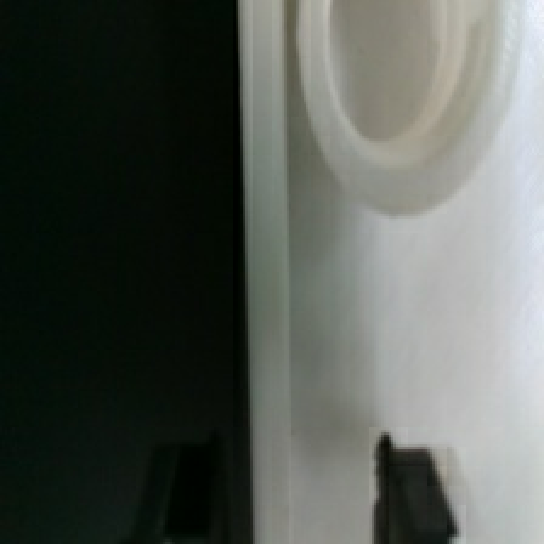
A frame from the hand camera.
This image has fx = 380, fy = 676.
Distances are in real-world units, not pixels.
spatial distance the spot at (197, 346) to the spot at (207, 282): 1.0 centimetres
depth reading for the spot at (319, 343): 9.6 centimetres
depth reading for the spot at (350, 469): 10.0 centimetres
distance between the spot at (180, 54) and the spot at (350, 469): 7.2 centimetres
the spot at (207, 282) depth estimate: 9.6 centimetres
viewer distance to the spot at (161, 411): 10.1 centimetres
